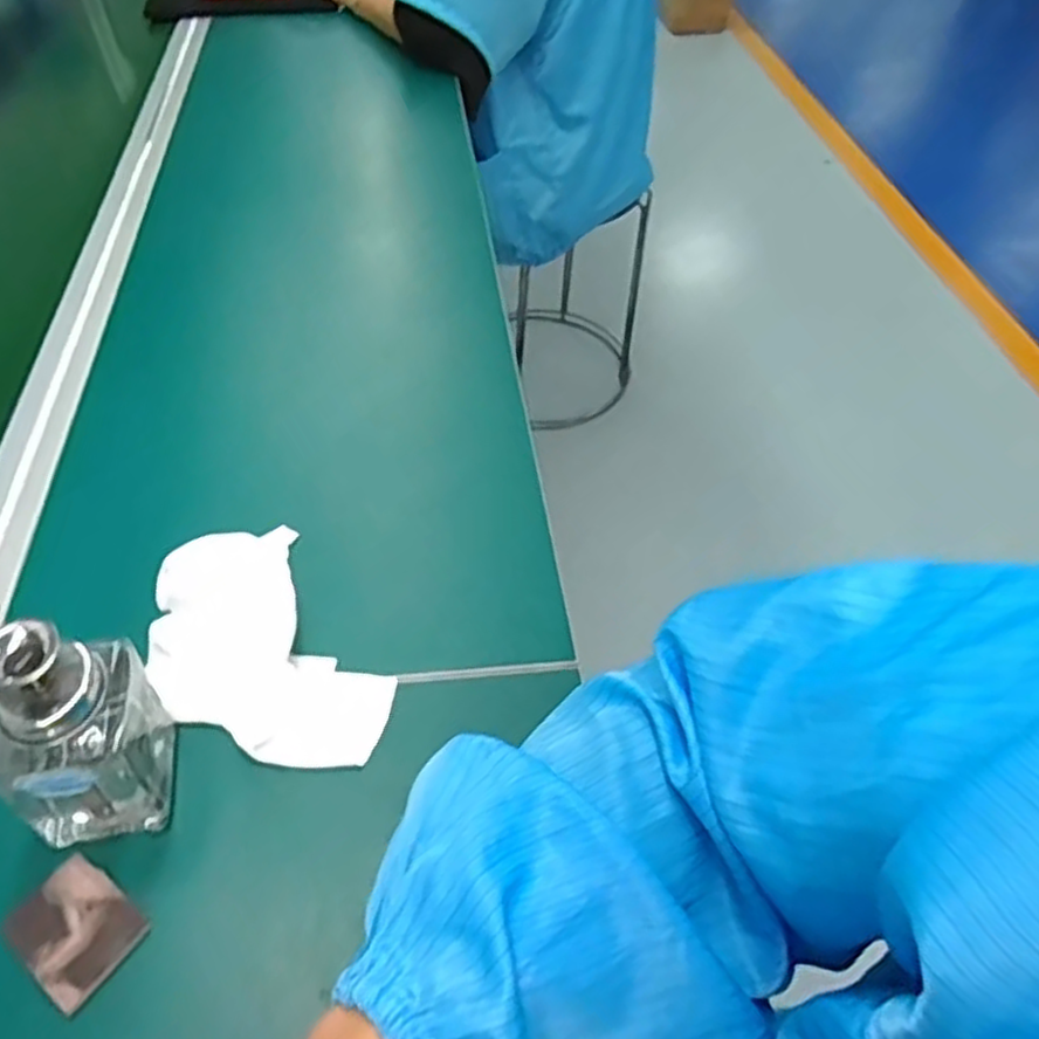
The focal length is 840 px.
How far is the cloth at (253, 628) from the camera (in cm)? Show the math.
Edges: (147, 677), (396, 677)
Physical span ≈ 12.4 cm
Apparent span = 396 - 147 = 249 px
Depth = focal length × physical span / apparent span = 840 × 12.4 / 249 = 41.8 cm
